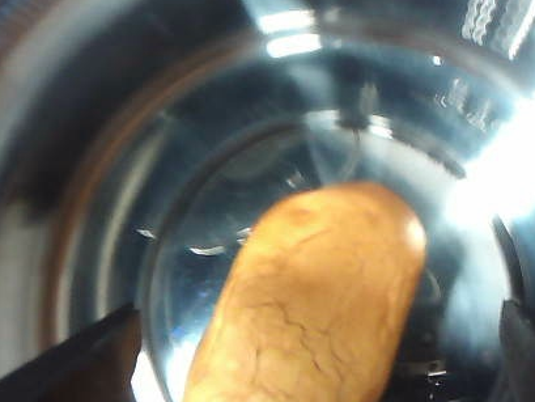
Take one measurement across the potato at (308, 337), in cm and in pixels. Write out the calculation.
Real size ≈ 4.7 cm
Opposite edges: (218, 299), (389, 372)
Size in pixels = √((389 − 218)² + (372 − 299)²) = 186 px
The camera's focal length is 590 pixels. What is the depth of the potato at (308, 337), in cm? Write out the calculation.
Distance = focal length × real size / size in pixels = 590 × 4.7 / 186 = 14.9 cm
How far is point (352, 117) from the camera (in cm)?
21.3
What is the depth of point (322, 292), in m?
0.145
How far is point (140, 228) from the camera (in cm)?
21.5
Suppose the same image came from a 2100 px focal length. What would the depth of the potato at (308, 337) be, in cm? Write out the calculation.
Distance = focal length × real size / size in pixels = 2100 × 4.7 / 186 = 53.1 cm
